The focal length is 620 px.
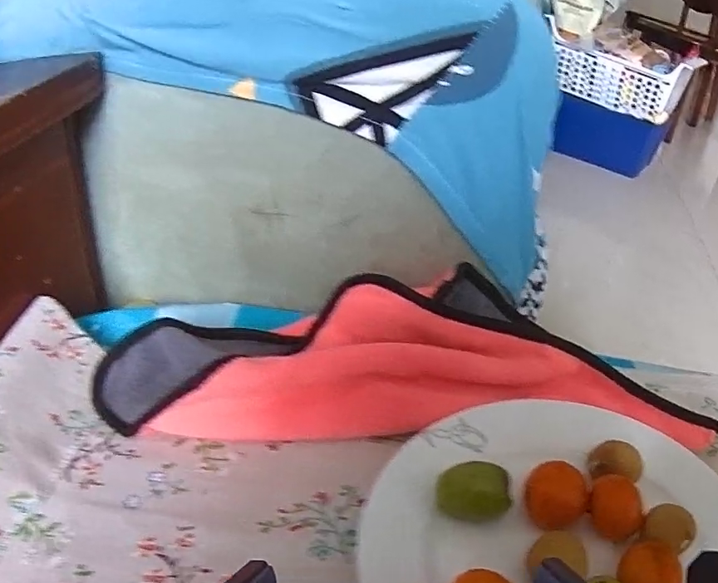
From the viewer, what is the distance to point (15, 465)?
0.28 metres

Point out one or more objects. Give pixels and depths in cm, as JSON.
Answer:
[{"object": "pink towel", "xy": [373, 373], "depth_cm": 33.0}]

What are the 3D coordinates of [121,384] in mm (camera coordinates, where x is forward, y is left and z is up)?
(340, 138, -49)

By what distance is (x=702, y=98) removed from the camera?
237.2 centimetres

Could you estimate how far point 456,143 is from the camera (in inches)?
14.13

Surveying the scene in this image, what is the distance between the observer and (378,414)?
0.33 meters

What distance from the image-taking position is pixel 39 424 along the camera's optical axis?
31.0cm

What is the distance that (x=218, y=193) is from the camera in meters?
0.41

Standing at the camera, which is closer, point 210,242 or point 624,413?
point 624,413

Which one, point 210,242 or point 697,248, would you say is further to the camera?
point 697,248

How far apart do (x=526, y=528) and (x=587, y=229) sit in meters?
1.20

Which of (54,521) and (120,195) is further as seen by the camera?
(120,195)

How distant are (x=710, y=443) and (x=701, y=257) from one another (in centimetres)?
116.7

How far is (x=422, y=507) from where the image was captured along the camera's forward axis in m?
0.27

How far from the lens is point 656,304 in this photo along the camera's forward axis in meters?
1.10

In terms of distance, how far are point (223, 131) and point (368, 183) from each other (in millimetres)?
99

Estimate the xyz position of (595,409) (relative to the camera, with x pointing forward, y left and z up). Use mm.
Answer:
(328, -133, -63)

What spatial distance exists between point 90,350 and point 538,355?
0.898 feet
